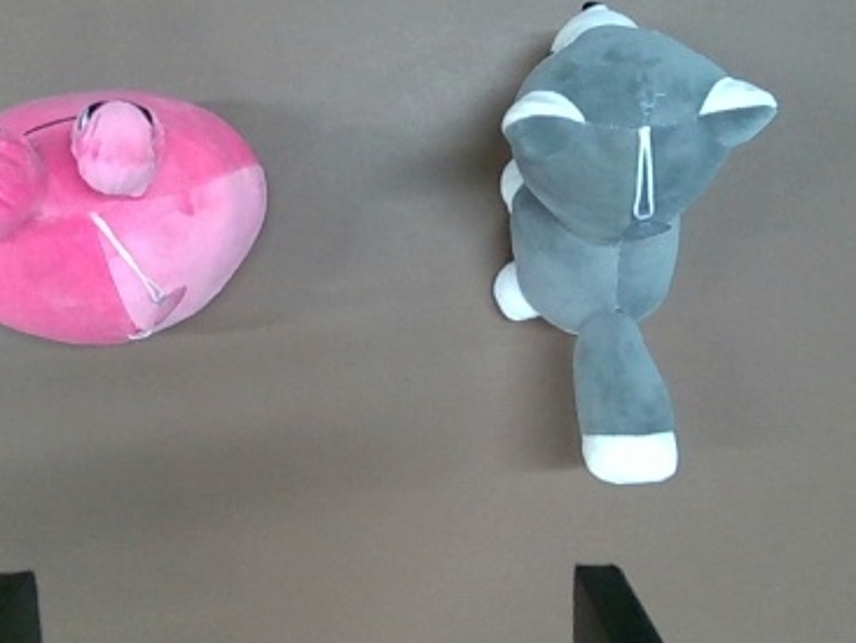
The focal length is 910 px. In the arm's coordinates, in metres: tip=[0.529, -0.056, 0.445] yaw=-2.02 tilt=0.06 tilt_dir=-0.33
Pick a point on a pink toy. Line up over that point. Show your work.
Pink toy: pixel (94, 213)
Spot straight below the gripper: (351, 303)
Offset right in the picture ~ -0.126 m
Offset up in the picture ~ 0.065 m
Picture right, in the arm's axes = (cos(yaw), sin(yaw)) = (cos(-2.02), sin(-2.02)) = (-0.434, -0.901)
Picture up, in the arm's axes = (-sin(yaw), cos(yaw)) = (0.901, -0.434)
Move = offset right * picture right + offset up * picture up = -0.126 * (-0.434, -0.901) + 0.065 * (0.901, -0.434) = (0.113, 0.085) m
Goal = tip + move = (0.529, -0.056) + (0.113, 0.085) = (0.642, 0.029) m
Distance to move = sqrt(0.113**2 + 0.085**2) = 0.141 m
Already lined up (within 0.02 m)? 0.141 >= 0.02, so no
